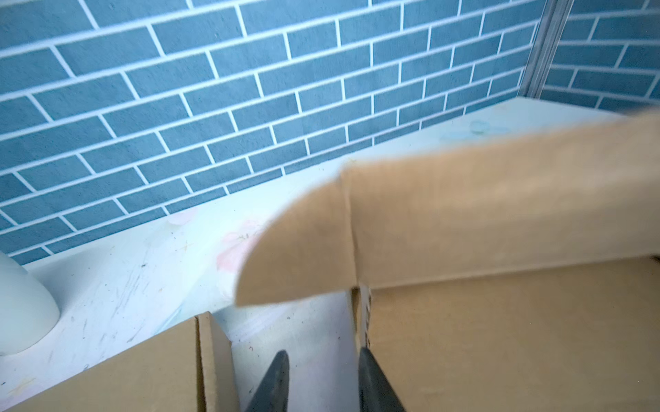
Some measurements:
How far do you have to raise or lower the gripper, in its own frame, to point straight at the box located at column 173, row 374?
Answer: down 72 mm
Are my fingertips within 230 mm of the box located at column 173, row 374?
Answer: yes
